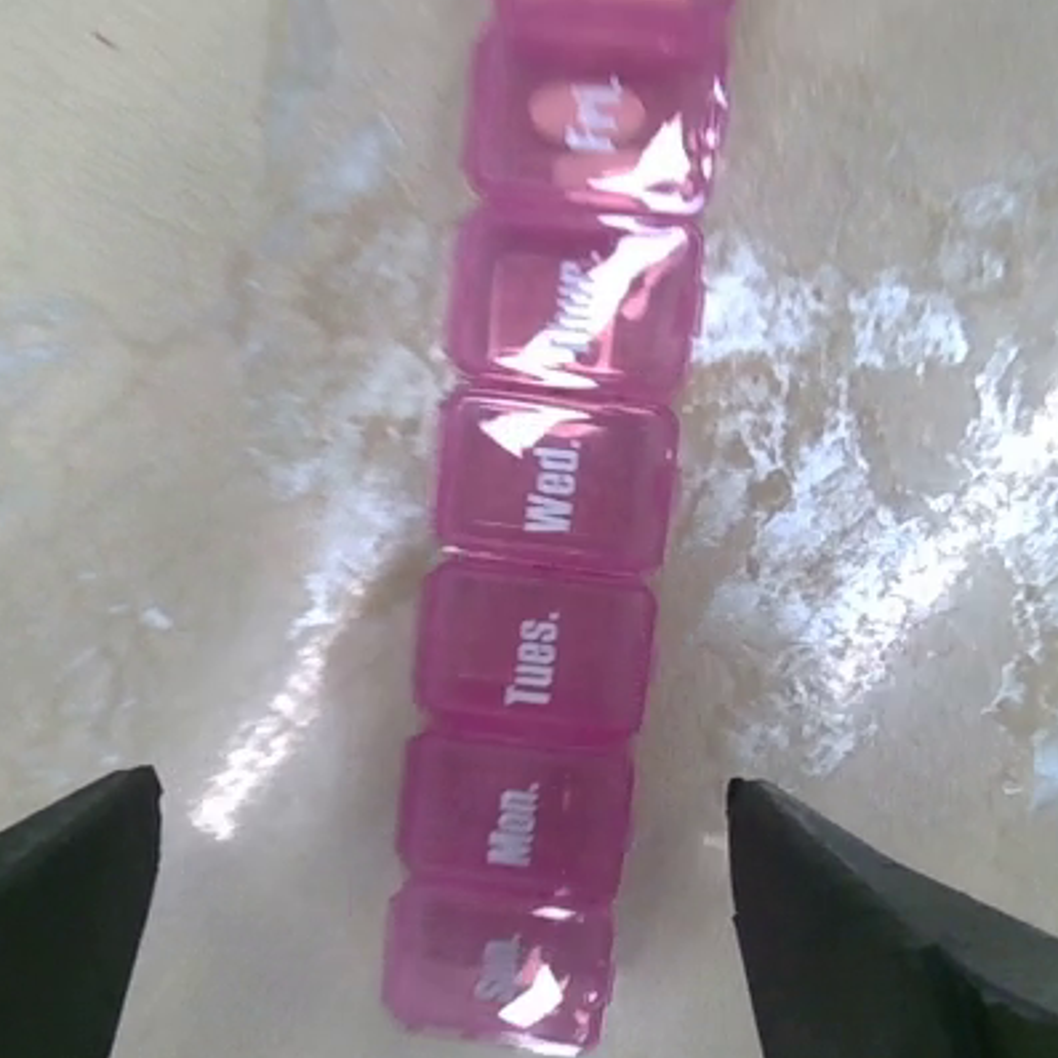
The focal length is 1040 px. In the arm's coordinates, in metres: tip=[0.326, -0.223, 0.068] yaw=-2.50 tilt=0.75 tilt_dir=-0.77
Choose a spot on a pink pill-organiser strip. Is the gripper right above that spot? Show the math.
Pink pill-organiser strip: pixel (595, 86)
Going straight down, the gripper lands at: (470, 755)
Error right in the image ≈ 0.019 m
Error up in the image ≈ 0.108 m
Image right, in the arm's axes = (cos(yaw), sin(yaw)) = (cos(-2.50), sin(-2.50)) = (-0.801, -0.598)
Image up, in the arm's axes = (-sin(yaw), cos(yaw)) = (0.598, -0.801)
Move = error right × image right + error up × image up = 0.019 × (-0.801, -0.598) + 0.108 × (0.598, -0.801) = (0.049, -0.098) m
New position = tip + move = (0.326, -0.223) + (0.049, -0.098) = (0.375, -0.321) m
Distance to move = √(0.049² + (-0.098)²) = 0.110 m
Lined up (within 0.02 m)? 0.110 ≥ 0.02, so no
